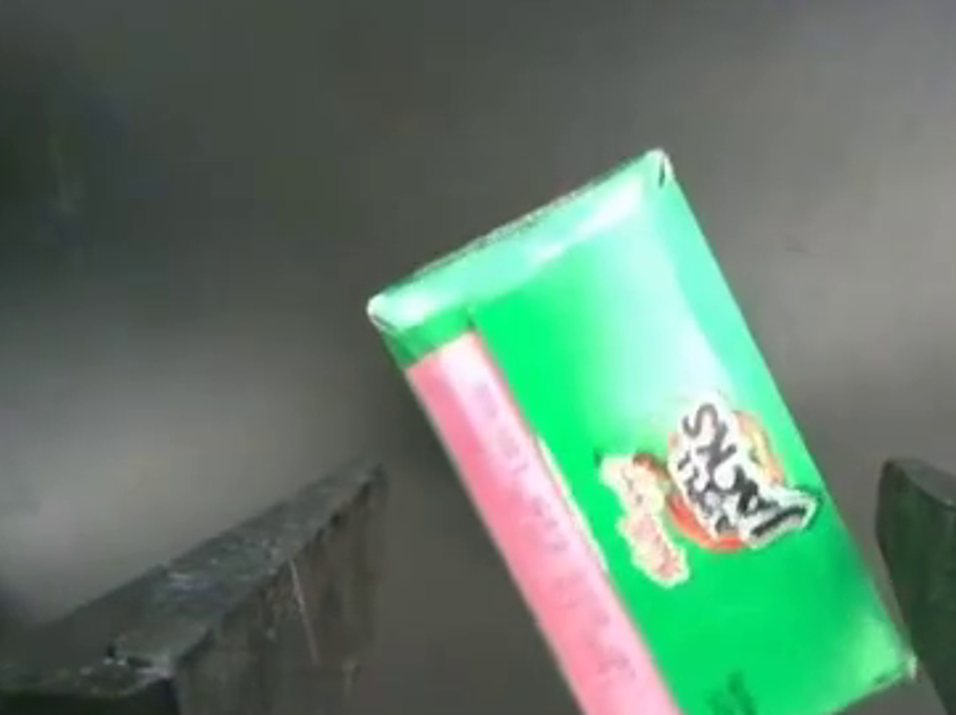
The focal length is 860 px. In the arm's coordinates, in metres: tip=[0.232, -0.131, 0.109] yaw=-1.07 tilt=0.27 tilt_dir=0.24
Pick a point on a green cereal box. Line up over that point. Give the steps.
Green cereal box: pixel (636, 485)
Going straight down, the gripper lands at: (637, 493)
Offset right in the picture ≈ 0.000 m
Offset up in the picture ≈ 0.001 m
Picture right, in the arm's axes = (cos(yaw), sin(yaw)) = (cos(-1.07), sin(-1.07)) = (0.480, -0.877)
Picture up, in the arm's axes = (-sin(yaw), cos(yaw)) = (0.877, 0.480)
Move = offset right * picture right + offset up * picture up = 0.000 * (0.480, -0.877) + 0.001 * (0.877, 0.480) = (0.001, 0.000) m
Target = tip + move = (0.232, -0.131) + (0.001, 0.000) = (0.233, -0.131) m
Length of the move = sqrt(0.001^2 + 0.000^2) = 0.001 m
Lined up before the move (within 0.02 m)? 0.001 < 0.02, so yes
